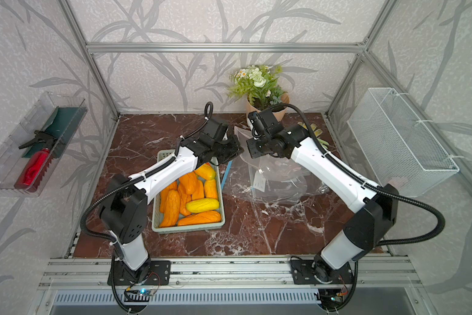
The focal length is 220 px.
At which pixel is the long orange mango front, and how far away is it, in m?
(203, 217), 0.820 m
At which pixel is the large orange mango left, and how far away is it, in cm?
(172, 208), 80.9 cm
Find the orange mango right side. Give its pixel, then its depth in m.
(211, 185), 0.907 m
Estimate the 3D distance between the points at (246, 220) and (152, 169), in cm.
50.6
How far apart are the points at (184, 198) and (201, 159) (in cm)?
31.6
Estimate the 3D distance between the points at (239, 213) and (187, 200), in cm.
21.0
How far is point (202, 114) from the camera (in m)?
1.235
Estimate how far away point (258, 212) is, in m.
0.887
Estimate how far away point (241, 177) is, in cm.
98.2
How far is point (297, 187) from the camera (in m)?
0.945
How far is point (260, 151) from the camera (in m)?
0.707
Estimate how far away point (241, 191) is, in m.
0.937
